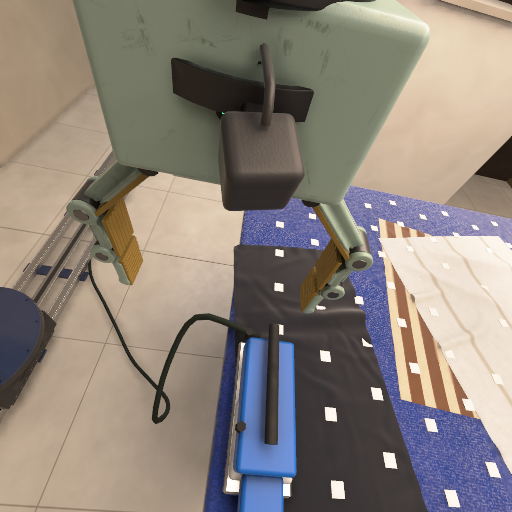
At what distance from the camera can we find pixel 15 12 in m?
1.809

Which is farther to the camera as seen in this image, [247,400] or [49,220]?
[49,220]

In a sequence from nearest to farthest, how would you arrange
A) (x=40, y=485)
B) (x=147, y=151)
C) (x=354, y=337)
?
1. (x=147, y=151)
2. (x=354, y=337)
3. (x=40, y=485)

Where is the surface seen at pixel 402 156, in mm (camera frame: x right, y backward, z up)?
(1092, -1994, 742)

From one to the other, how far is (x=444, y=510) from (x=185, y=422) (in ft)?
3.338

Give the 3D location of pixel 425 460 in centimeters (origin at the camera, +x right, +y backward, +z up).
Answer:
(34.3, -54.1, -41.4)

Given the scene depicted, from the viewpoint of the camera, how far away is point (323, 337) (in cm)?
65.8

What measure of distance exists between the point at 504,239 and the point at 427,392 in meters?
0.828

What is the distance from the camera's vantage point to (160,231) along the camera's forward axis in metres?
1.833

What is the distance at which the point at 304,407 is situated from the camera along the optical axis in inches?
21.86

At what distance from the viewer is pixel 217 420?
520mm

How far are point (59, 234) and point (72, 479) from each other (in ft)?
4.112

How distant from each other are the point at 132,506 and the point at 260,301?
40.30 inches

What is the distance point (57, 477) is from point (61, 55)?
9.861 feet

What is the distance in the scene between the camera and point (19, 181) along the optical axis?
1860mm

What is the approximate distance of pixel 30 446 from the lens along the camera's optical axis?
41.95 inches

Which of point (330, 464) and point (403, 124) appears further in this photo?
point (403, 124)

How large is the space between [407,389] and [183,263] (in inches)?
54.68

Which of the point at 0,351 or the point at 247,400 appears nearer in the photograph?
the point at 247,400

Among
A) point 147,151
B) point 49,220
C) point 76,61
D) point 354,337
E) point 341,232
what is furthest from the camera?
point 76,61

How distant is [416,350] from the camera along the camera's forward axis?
68.8cm

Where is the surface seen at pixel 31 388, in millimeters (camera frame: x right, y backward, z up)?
(-988, -1178, -583)

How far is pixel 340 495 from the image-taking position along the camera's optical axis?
0.479 meters
